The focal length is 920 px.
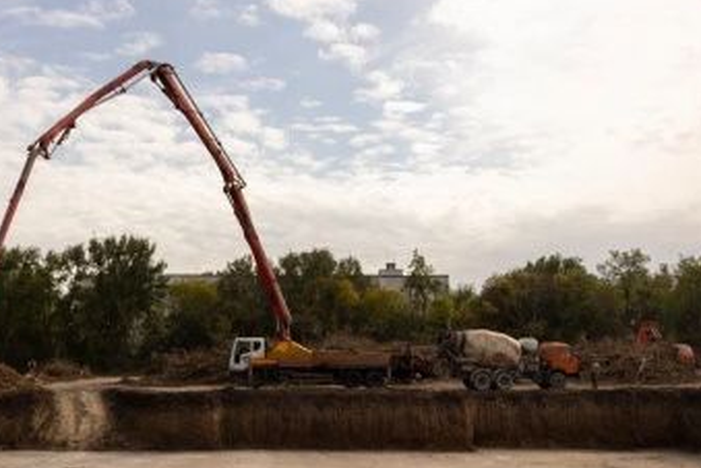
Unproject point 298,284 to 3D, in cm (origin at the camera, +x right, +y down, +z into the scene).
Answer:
(-366, 358, 6425)

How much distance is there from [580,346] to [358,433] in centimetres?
1945

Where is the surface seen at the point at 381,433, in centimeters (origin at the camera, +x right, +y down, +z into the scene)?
(99, 654, 3002)

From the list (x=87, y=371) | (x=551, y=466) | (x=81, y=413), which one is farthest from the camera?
(x=87, y=371)

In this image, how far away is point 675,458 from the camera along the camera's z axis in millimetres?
27574

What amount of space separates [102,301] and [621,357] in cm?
3457

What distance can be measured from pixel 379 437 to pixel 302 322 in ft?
89.7

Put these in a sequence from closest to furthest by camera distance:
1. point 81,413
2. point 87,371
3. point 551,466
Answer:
point 551,466, point 81,413, point 87,371

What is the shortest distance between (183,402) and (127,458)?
3762 mm

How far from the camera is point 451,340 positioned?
3458 cm

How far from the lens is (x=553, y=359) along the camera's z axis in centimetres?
3515

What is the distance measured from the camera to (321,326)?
60.5 m

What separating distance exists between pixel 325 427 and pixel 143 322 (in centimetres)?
3414

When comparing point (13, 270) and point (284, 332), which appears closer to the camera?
point (284, 332)

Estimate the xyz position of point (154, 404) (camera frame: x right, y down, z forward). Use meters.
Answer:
(-6.90, 5.99, 31.67)

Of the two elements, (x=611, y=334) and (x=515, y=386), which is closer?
(x=515, y=386)

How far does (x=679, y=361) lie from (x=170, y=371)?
23.8 metres

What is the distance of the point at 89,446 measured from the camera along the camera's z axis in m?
30.3

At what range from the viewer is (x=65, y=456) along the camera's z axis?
28158mm

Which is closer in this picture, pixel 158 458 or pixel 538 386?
pixel 158 458

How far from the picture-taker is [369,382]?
1302 inches

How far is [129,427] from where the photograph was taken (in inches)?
1230

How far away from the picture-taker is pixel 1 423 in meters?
30.6
